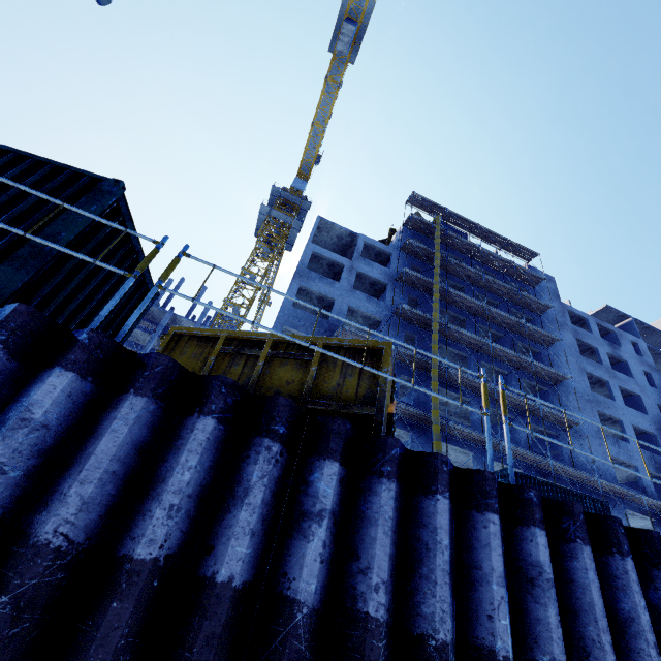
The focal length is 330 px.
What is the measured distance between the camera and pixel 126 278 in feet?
17.8

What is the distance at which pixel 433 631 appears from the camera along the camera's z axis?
7.32 feet

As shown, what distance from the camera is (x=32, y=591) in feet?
5.58

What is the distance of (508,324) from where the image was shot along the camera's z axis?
1171 inches

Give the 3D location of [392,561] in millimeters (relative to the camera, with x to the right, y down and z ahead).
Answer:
(458, 1690, 2420)

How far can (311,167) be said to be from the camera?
163 feet

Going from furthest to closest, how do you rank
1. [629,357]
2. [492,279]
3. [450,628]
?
[629,357]
[492,279]
[450,628]

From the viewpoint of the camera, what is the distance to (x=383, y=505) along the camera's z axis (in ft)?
8.32

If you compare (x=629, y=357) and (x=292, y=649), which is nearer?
(x=292, y=649)

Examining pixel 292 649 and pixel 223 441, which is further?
pixel 223 441

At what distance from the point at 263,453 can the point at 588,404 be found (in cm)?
3567

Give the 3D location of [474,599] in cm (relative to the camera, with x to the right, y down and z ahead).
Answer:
(109, 204, 251)

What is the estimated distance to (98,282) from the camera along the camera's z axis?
15.9 feet

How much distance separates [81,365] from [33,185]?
349 centimetres

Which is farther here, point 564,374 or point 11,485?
point 564,374

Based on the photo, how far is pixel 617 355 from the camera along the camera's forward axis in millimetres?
34781

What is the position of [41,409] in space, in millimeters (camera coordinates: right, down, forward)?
(-1837, 503, 2104)

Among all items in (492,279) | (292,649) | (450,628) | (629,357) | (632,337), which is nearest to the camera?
(292,649)

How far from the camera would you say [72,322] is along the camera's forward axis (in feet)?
14.9

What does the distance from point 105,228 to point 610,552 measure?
692 cm

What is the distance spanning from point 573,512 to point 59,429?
4329 millimetres

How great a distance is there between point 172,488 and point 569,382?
117ft

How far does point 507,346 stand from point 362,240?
52.6ft
